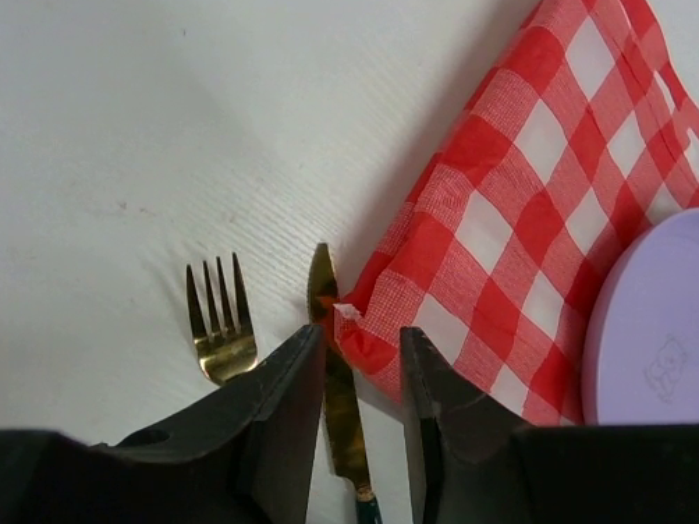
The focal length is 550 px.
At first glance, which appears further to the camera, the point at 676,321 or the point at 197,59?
the point at 676,321

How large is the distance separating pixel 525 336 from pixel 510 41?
0.16 m

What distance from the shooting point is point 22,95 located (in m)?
0.19

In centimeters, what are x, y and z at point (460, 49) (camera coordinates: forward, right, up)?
(27.3, 5.6, 10.7)

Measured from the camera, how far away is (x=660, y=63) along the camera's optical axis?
32.3 cm

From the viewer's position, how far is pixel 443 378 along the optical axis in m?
0.10

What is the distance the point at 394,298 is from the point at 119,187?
0.363 feet

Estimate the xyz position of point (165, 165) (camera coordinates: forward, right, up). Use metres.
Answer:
(0.213, -0.070, 0.037)

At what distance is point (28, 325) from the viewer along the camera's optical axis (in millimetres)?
194

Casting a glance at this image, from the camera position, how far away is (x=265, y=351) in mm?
229

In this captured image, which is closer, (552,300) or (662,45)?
(552,300)

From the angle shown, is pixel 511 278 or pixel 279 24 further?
pixel 511 278

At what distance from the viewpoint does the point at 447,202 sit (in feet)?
0.76

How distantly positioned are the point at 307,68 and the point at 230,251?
8.5 cm

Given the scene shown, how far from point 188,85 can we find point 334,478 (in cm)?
17.6

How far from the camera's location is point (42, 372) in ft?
0.64

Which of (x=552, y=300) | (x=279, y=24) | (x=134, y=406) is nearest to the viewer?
(x=134, y=406)

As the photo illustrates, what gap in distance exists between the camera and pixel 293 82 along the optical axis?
0.769 feet

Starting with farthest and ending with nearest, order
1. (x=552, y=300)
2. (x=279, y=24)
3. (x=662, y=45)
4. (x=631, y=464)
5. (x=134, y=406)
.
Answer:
1. (x=662, y=45)
2. (x=552, y=300)
3. (x=279, y=24)
4. (x=134, y=406)
5. (x=631, y=464)

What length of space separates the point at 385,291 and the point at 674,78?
259 millimetres

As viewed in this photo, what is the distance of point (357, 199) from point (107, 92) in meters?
0.11

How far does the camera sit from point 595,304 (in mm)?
288

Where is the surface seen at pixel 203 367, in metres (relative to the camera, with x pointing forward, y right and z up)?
(0.217, -0.057, -0.041)
